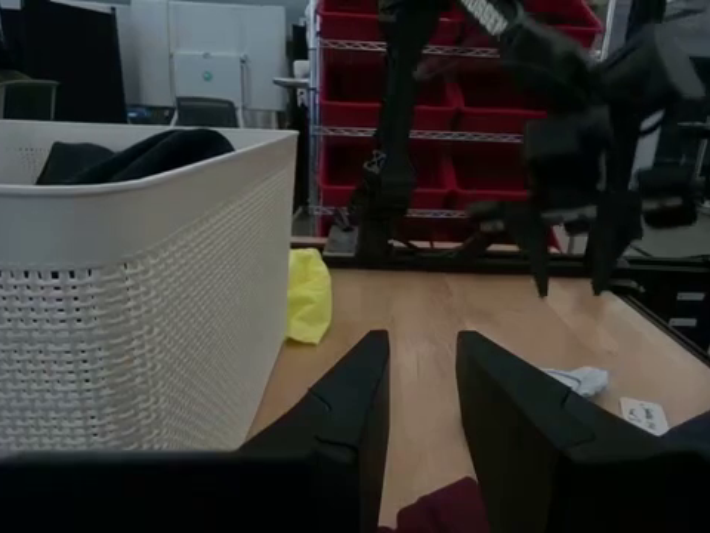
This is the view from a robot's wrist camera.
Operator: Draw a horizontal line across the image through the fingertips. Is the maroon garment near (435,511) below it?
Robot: yep
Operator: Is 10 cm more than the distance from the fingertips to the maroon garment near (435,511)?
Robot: nope
